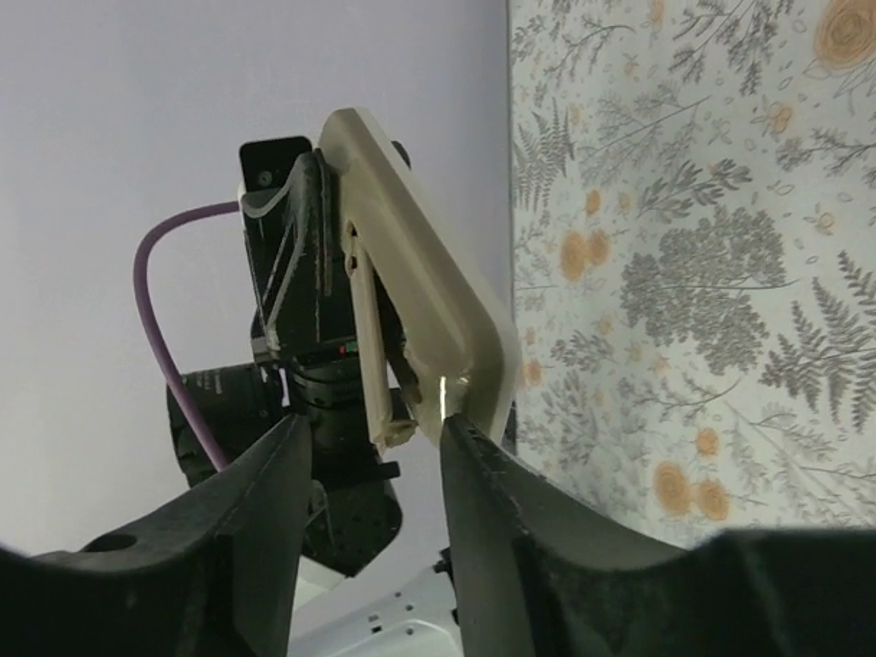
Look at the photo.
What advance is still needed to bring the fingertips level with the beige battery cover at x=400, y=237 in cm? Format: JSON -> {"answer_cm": 5.1}
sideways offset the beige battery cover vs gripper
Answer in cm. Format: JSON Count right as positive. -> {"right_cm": 0.7}
